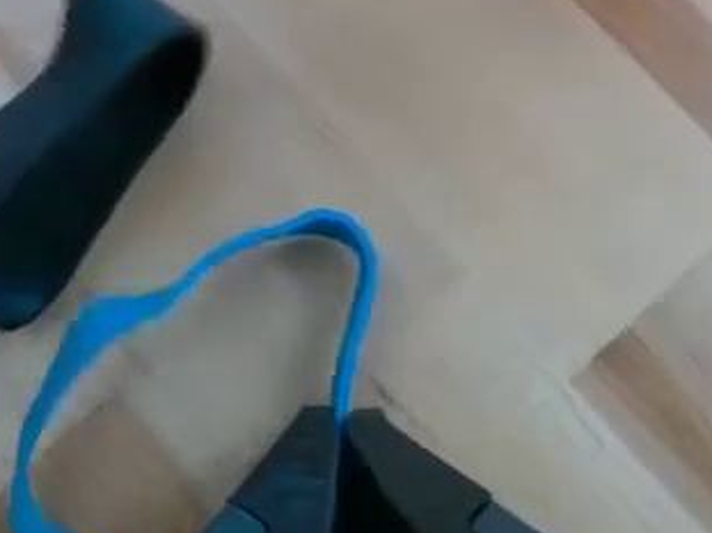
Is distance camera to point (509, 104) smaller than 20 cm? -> Yep
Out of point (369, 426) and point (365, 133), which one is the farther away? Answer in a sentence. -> The more distant is point (365, 133).
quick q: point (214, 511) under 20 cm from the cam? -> Yep
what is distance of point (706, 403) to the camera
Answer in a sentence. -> The depth is 11.5 cm.
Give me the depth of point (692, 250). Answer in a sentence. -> It's 11.9 cm away.
